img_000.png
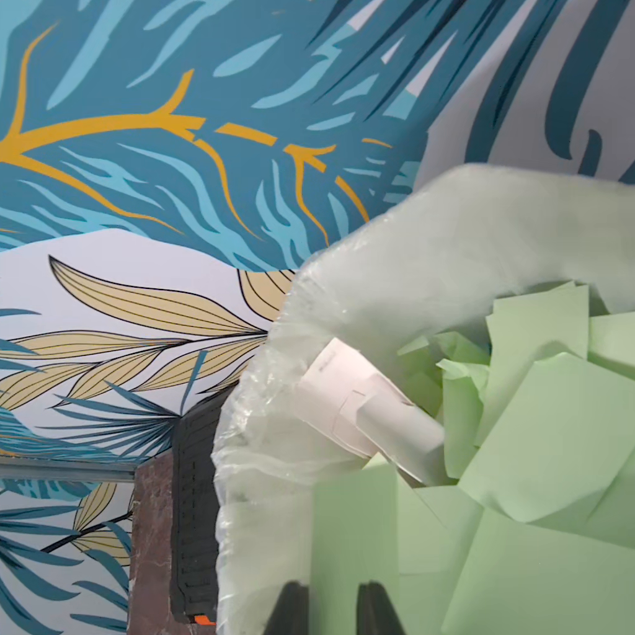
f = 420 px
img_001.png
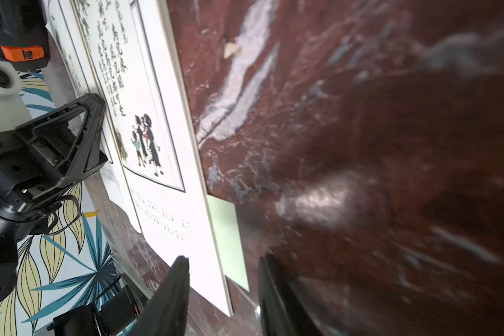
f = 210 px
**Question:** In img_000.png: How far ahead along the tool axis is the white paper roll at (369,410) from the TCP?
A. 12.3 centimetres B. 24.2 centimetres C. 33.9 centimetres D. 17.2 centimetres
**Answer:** A.

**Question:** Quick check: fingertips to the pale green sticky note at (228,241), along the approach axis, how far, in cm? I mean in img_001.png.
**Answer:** 1.9 centimetres

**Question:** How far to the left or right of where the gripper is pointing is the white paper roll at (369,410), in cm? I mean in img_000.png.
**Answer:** Right by 1.9 centimetres

